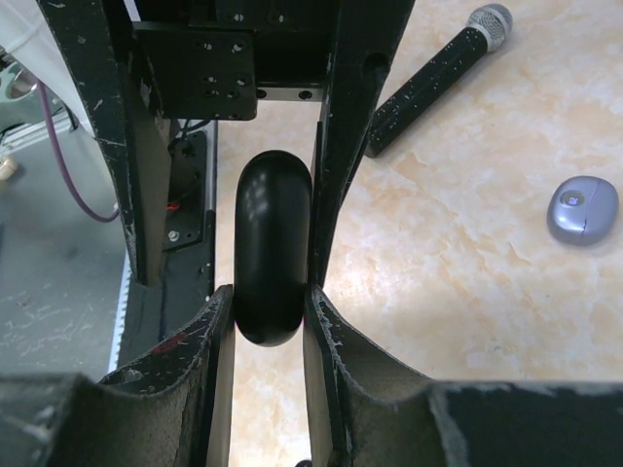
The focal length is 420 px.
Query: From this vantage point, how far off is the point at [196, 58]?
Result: About 0.152 m.
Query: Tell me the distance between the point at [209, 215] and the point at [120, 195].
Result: About 0.408 m.
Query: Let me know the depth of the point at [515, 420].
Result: About 0.034 m.
